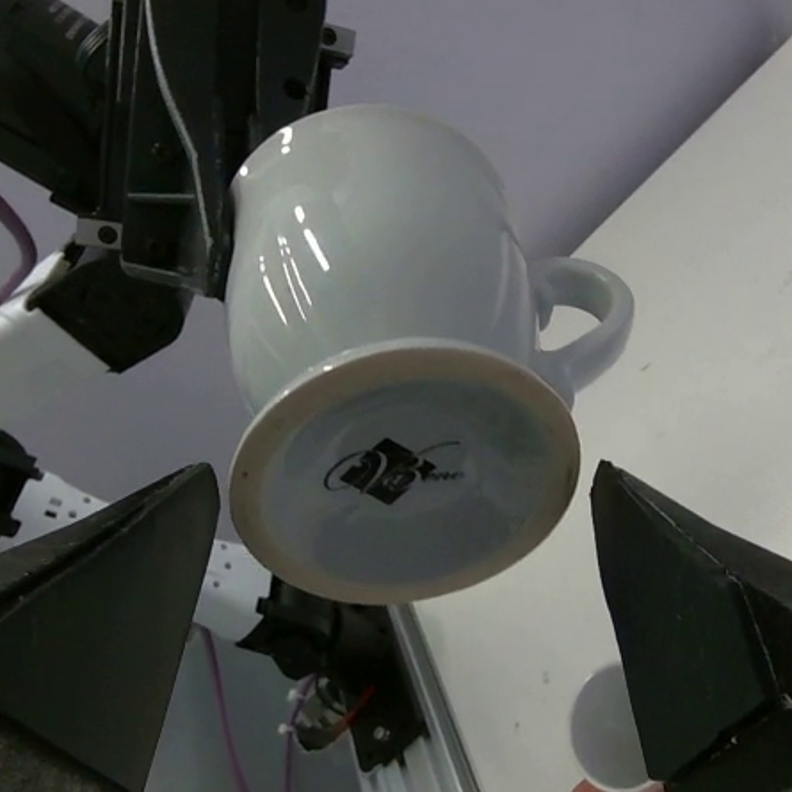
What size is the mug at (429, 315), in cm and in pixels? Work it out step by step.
Actual size ≈ 10.7 cm
Opposite edges: (429, 118), (429, 597)
Apparent size = 597 - 118 = 479 px
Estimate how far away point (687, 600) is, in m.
0.093
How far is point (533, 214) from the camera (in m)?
0.816
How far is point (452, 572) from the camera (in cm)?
14.8
